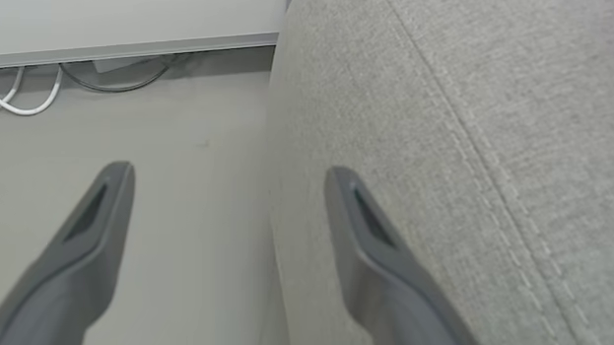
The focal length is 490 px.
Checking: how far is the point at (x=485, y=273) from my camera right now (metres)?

0.15 metres.

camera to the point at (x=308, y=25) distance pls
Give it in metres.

0.29 metres.

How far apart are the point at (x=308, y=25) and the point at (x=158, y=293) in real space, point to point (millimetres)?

319 millimetres.

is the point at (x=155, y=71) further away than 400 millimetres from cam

Yes.

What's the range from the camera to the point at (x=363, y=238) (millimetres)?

85 millimetres.

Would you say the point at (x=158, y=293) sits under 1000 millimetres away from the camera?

Yes.

